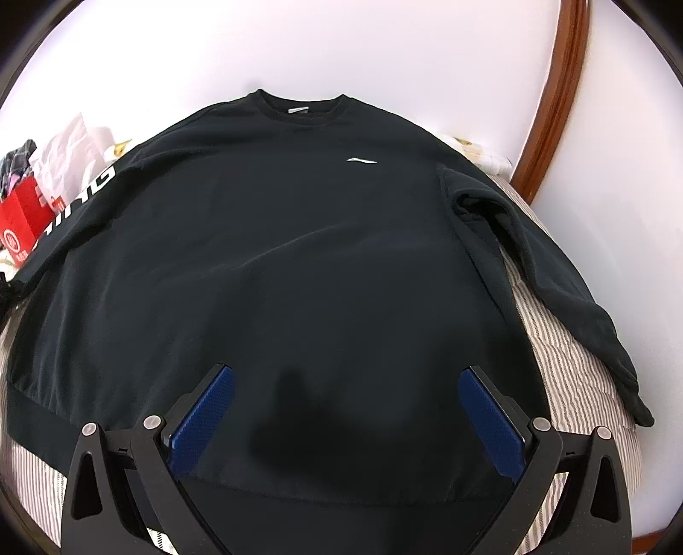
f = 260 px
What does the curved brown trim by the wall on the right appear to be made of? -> Wood
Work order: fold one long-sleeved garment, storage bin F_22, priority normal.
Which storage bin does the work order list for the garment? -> The work order lists storage bin F_22.
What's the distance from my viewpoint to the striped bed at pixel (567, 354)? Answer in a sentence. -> Measured from the camera, the striped bed at pixel (567, 354) is 7.5 inches away.
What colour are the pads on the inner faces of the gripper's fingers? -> Blue
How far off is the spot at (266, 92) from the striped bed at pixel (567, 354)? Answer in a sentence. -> The spot at (266, 92) lies at a distance from the striped bed at pixel (567, 354) of about 25.4 inches.
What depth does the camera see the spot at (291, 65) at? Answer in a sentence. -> The depth of the spot at (291, 65) is 14.8 inches.
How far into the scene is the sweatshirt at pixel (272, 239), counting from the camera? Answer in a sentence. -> Measured from the camera, the sweatshirt at pixel (272, 239) is 8.5 inches away.
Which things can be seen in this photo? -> A black sweatshirt on a striped bed, a red bag, a whitish plastic bag, some dark plaid fabric, a brown wooden trim, white walls and two gripper fingers.
